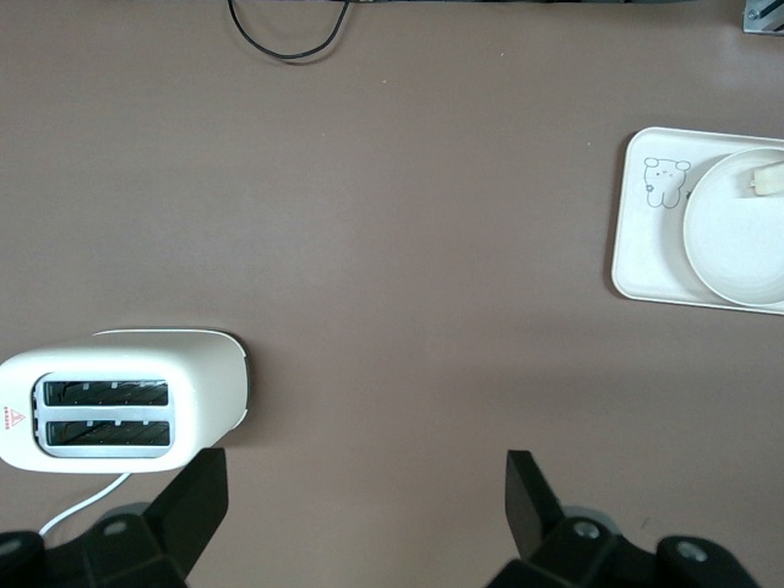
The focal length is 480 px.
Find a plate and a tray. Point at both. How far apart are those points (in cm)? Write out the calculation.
Plate: pixel (735, 239), depth: about 61.4 cm
Tray: pixel (643, 252), depth: about 61.8 cm
Offset across the image: about 12.1 cm
Depth offset = 61.8 - 61.4 = 0.4 cm
Distance = sqrt(offset across the image^2 + depth offset^2) = sqrt(12.1^2 + 0.4^2) = 12.1 cm
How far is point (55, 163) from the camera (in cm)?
62.7
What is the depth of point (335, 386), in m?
0.638
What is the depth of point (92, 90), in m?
0.622
